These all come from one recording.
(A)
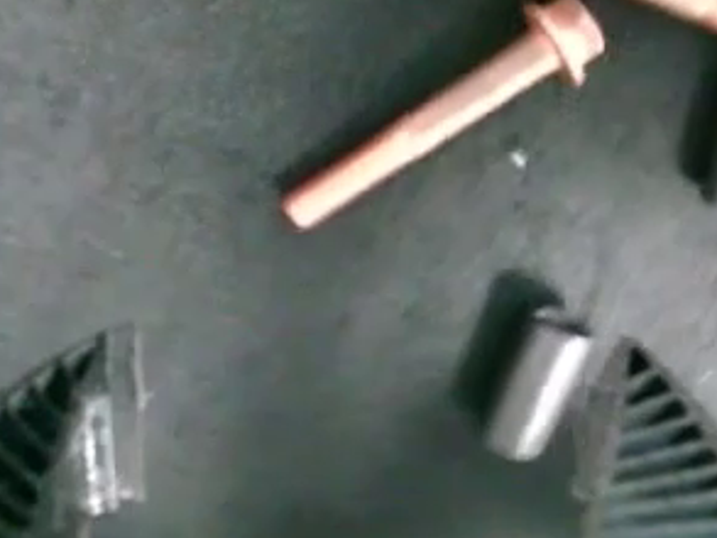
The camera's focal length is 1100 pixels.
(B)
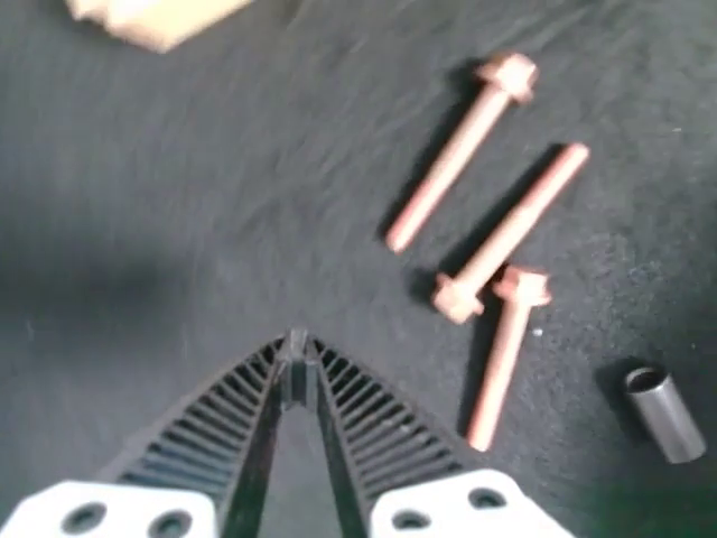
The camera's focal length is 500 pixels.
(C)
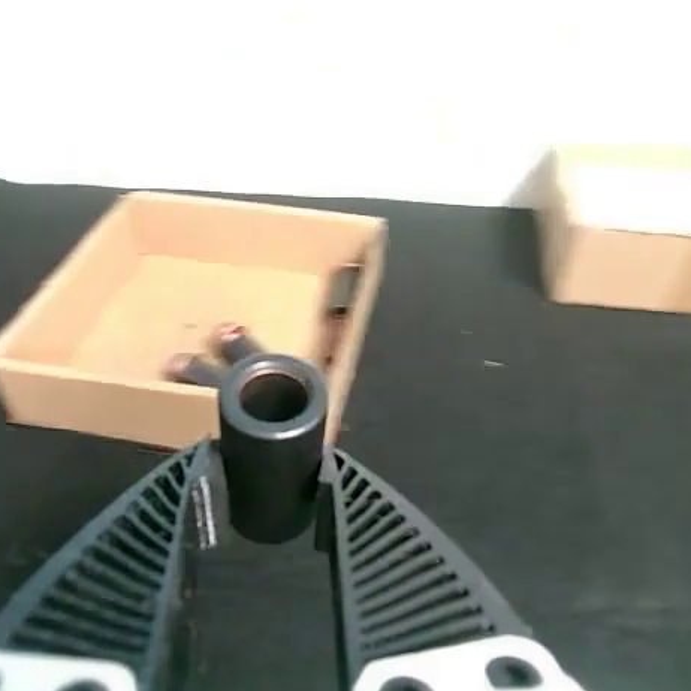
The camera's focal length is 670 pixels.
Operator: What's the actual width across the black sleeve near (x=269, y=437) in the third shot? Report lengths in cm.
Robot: 1.8 centimetres
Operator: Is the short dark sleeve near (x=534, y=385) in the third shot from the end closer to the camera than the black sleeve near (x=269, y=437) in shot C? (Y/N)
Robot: N
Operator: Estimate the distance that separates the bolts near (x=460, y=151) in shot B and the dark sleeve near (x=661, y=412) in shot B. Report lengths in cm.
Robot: 12.0 centimetres
